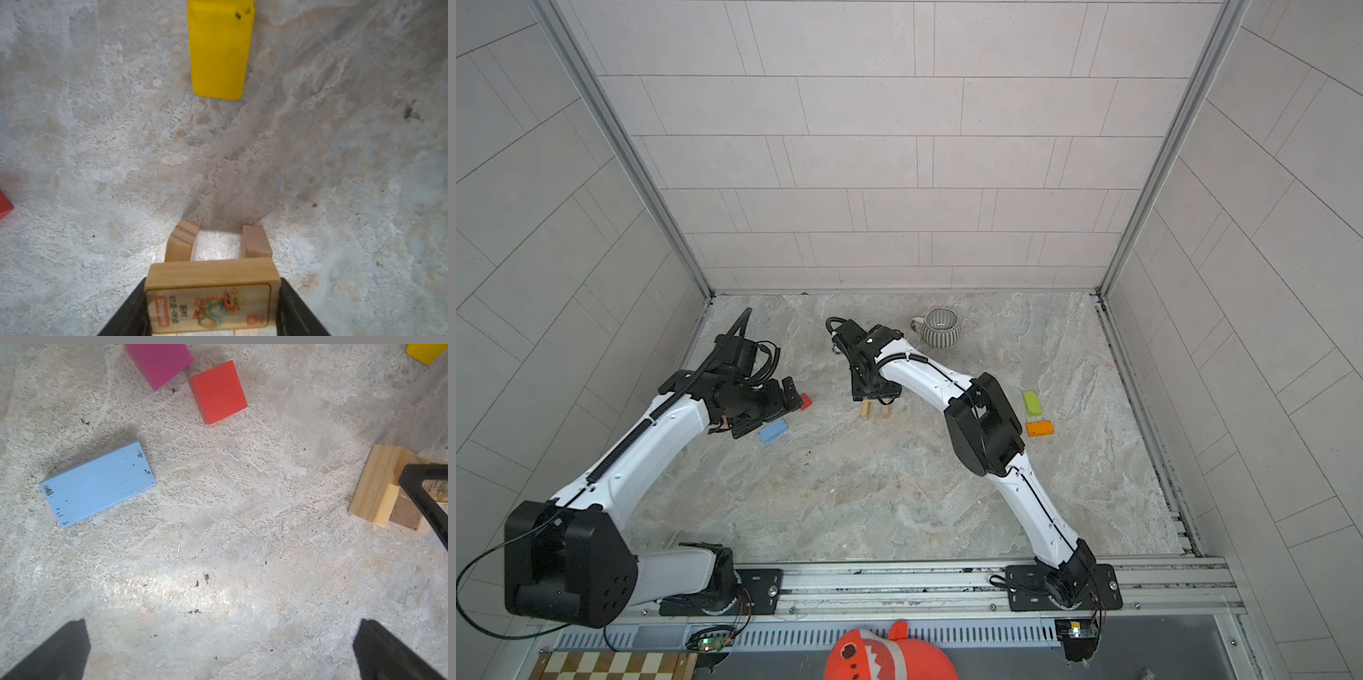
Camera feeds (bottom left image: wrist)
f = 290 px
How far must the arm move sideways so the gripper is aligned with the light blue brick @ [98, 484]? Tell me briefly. 0.073 m to the left, roughly.
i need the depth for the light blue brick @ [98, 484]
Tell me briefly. Looks like 0.174 m.
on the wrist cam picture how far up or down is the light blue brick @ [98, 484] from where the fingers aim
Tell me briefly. 0.003 m up in the wrist view.
